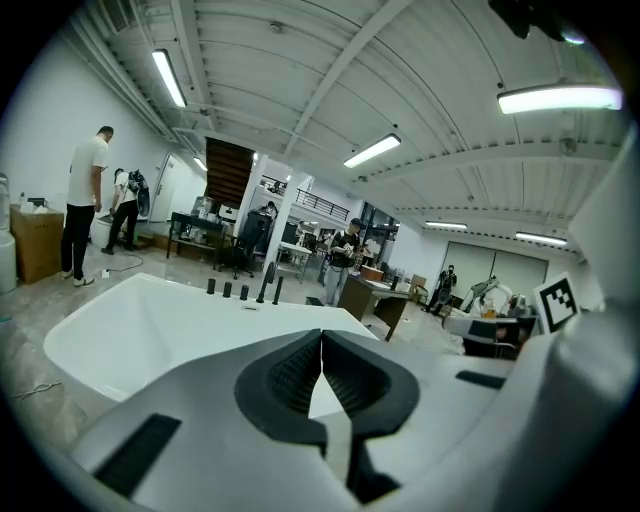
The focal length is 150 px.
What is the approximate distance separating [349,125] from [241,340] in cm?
282.6

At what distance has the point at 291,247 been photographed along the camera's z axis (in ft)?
11.09

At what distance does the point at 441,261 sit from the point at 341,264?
4654 mm

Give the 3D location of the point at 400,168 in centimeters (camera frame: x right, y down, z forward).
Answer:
(153.5, -165.9, 242.6)

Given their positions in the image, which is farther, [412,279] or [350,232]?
[412,279]

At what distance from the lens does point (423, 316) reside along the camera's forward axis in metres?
3.52

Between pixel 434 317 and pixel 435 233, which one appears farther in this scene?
pixel 435 233

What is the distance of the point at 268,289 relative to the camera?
2.60m

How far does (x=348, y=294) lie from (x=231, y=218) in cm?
360.9

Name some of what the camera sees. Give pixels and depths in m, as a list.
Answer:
- fittings [262,289]: 0.894 m

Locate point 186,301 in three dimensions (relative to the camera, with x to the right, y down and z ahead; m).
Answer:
(-0.688, 0.237, 0.614)

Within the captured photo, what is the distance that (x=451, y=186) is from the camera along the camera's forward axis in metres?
2.27

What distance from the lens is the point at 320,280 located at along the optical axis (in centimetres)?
410.9

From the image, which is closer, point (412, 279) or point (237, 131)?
point (237, 131)

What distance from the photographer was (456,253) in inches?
168.27

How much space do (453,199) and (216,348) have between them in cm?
438.3

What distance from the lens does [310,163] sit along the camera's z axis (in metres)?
3.32

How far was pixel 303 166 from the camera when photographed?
3.27 meters
